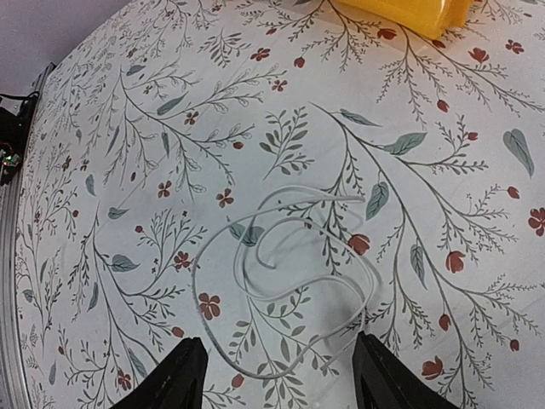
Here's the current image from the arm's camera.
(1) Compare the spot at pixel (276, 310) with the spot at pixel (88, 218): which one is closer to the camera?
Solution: the spot at pixel (276, 310)
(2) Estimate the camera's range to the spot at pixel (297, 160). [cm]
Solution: about 17.7 cm
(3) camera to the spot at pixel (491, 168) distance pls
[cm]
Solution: about 13.4 cm
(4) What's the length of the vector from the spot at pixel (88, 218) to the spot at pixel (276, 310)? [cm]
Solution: about 19.4 cm
